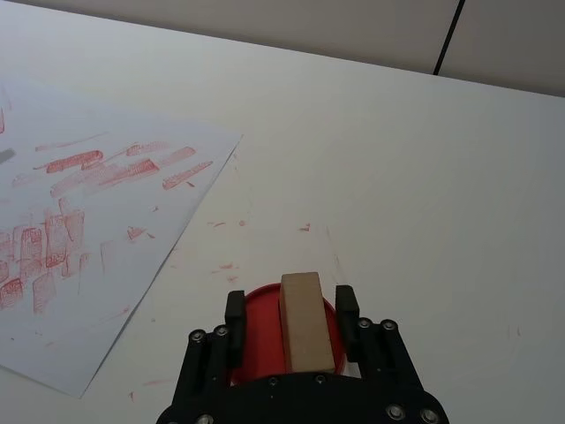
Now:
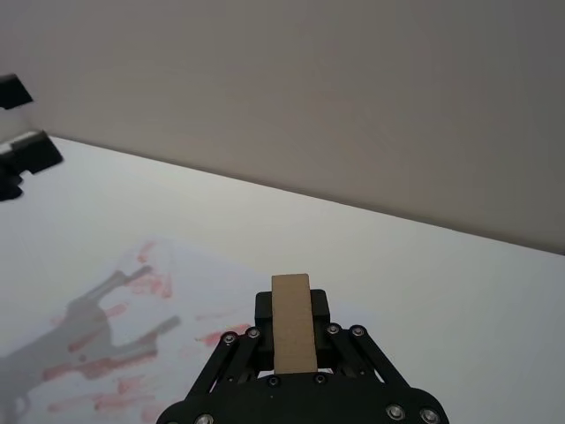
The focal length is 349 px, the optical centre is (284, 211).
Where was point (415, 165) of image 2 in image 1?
out of view
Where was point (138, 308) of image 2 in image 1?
out of view
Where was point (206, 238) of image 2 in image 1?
[52, 78]
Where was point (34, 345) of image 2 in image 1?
out of view
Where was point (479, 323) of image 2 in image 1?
[343, 134]
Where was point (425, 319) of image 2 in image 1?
[291, 135]
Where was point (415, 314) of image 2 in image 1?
[282, 131]
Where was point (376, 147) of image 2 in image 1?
out of view
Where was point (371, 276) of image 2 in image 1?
[240, 102]
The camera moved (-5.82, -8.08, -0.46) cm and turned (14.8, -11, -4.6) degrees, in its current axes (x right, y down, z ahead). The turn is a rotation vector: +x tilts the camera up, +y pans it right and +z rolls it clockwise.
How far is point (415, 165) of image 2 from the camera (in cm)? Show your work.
Match in image 1: out of view, so can't triangulate
Depth by eye: about 39.2 cm
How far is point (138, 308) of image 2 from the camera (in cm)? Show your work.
Match in image 1: out of view, so can't triangulate
Depth by eye: about 33.7 cm
